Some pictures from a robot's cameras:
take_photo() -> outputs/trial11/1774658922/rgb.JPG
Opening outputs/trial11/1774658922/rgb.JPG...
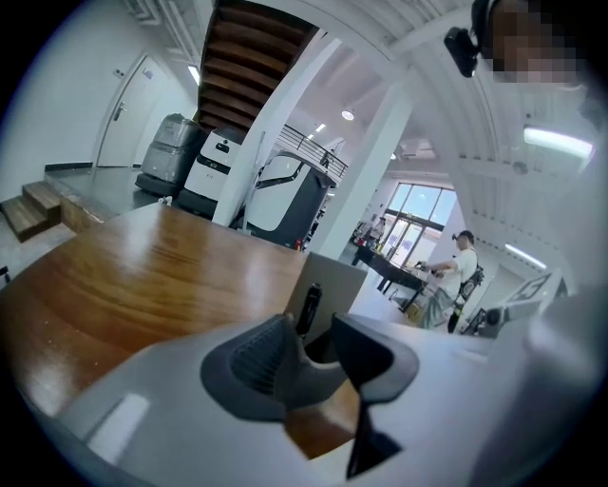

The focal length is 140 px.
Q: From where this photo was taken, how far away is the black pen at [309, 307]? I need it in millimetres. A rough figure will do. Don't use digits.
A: One hundred five millimetres
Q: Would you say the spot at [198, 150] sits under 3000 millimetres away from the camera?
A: Yes
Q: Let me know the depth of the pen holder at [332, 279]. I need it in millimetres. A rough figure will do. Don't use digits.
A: One hundred thirty-four millimetres
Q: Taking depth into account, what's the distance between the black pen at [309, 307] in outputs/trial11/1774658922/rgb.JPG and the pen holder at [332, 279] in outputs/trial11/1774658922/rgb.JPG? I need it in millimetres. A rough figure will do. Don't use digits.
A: Forty millimetres
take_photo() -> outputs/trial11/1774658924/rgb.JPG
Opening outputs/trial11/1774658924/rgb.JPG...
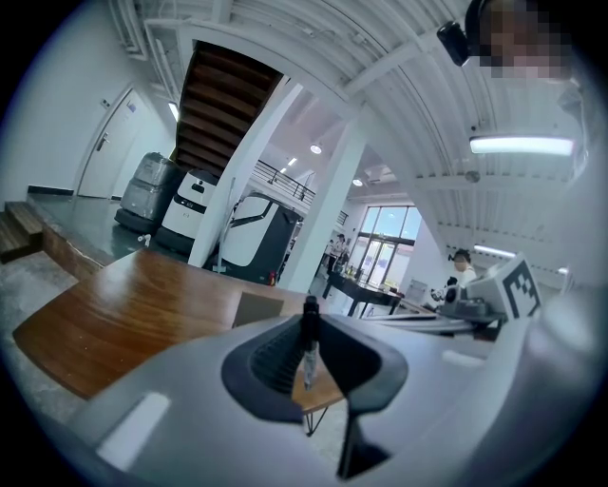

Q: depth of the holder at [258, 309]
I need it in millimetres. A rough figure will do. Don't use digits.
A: Two hundred twenty-eight millimetres
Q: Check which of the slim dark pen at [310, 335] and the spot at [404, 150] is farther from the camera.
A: The spot at [404, 150]
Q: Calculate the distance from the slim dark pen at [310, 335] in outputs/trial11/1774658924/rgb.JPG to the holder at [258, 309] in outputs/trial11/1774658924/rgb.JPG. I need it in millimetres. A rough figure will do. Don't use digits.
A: One hundred sixty millimetres
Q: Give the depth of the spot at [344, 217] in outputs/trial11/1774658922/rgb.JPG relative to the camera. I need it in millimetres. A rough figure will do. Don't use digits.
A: One thousand fifty-four millimetres
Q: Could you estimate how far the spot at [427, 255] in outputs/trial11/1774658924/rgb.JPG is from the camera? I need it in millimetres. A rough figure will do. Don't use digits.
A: Four thousand four hundred six millimetres
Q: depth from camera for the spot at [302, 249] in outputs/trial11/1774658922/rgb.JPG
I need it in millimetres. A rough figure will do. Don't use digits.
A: One thousand four hundred twenty-eight millimetres
